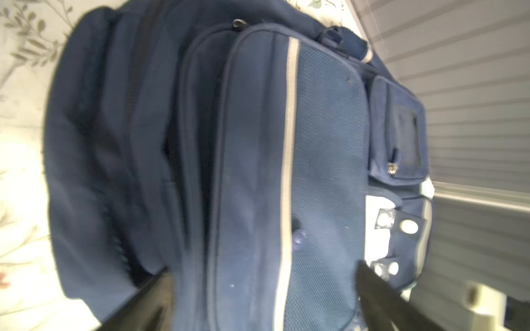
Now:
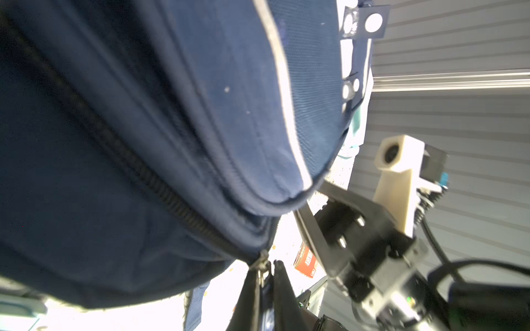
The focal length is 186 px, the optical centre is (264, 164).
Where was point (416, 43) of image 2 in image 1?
[481, 164]
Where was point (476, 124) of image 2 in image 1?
out of view
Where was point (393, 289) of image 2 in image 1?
out of view
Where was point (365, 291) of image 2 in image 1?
out of view
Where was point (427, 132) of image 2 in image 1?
[514, 260]
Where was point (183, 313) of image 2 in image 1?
out of view
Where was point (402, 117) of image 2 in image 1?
[476, 233]
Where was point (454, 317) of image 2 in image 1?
out of view
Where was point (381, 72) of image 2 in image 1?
[443, 179]
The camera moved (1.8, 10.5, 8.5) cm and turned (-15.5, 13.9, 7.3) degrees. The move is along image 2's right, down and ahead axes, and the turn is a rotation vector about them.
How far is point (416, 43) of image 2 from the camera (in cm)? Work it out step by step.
Match in image 1: (481, 164)
Lens distortion: small, but non-square pixels can throw off triangulation
Depth: about 54.5 cm
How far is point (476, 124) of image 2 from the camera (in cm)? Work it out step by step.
Match in image 1: out of view, so can't triangulate
Depth: about 57.6 cm
